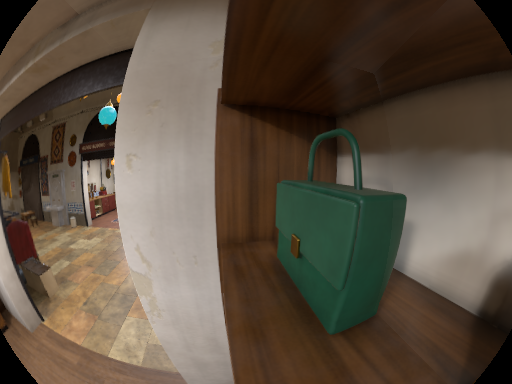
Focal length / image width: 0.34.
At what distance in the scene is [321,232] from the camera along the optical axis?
6.60 inches

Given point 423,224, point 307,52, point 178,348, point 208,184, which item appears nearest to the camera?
point 307,52

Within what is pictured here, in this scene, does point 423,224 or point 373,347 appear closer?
point 373,347

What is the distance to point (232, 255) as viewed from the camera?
1.150ft

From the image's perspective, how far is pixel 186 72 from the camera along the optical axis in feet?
1.534

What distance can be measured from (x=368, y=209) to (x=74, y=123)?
8.231 metres

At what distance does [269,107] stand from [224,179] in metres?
0.208

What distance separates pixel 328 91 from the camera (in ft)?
0.908

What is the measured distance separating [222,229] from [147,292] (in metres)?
0.492

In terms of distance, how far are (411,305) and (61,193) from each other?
28.196ft

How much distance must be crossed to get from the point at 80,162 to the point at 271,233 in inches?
290.13

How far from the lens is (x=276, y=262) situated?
1.060 feet

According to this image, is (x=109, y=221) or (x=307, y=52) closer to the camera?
(x=307, y=52)

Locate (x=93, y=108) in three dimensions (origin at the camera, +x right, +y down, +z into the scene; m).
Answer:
(-5.820, -2.991, 3.801)

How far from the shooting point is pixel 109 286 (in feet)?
6.348

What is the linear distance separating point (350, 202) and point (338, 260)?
5.3 cm

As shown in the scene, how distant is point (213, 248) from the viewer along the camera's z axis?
0.563 meters

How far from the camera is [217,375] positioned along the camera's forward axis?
67.0cm

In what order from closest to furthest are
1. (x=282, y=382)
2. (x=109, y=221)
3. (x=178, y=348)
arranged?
(x=282, y=382), (x=178, y=348), (x=109, y=221)

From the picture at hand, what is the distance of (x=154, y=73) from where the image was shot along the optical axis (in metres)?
0.442

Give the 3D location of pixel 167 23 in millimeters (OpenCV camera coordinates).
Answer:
(-361, -687, 406)

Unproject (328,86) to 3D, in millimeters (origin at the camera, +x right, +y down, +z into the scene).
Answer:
(130, -190, 257)

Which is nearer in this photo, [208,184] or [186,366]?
[208,184]
